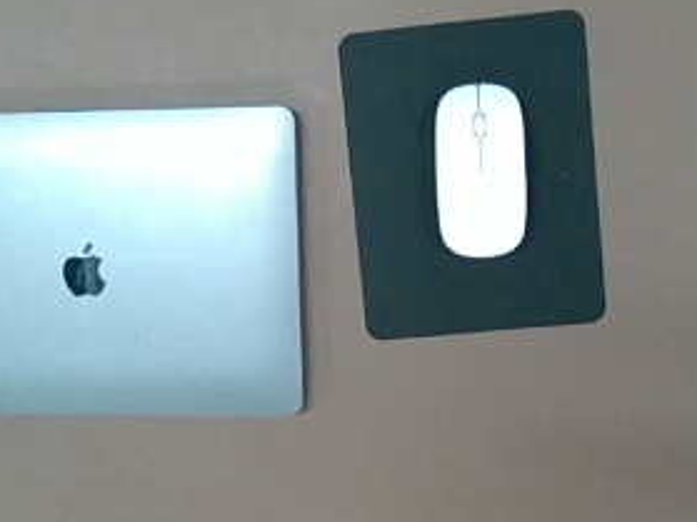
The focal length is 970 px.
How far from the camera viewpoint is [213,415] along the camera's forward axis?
68.2 cm

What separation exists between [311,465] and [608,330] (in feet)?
0.746

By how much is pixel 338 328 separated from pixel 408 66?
184 millimetres

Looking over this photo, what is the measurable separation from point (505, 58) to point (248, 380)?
0.919 ft

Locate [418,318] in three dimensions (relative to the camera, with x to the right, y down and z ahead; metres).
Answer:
(0.049, 0.040, 0.665)

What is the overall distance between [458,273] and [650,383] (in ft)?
0.498

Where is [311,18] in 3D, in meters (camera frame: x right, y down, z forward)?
(-0.024, -0.162, 0.657)

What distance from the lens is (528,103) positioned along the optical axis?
2.113 ft

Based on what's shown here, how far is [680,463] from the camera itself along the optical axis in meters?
0.651

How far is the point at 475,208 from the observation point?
639 millimetres

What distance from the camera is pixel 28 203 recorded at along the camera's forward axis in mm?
684

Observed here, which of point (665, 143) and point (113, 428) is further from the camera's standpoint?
point (113, 428)

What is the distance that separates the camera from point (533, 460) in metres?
0.663

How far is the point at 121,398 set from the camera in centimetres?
68.8

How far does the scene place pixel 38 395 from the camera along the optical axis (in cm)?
69.6

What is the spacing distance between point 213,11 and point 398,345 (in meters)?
0.259

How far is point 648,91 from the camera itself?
2.082 ft

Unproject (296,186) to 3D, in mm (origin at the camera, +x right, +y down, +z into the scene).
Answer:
(-35, -50, 660)

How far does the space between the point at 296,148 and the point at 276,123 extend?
0.021 meters

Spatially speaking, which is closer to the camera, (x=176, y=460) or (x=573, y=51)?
(x=573, y=51)
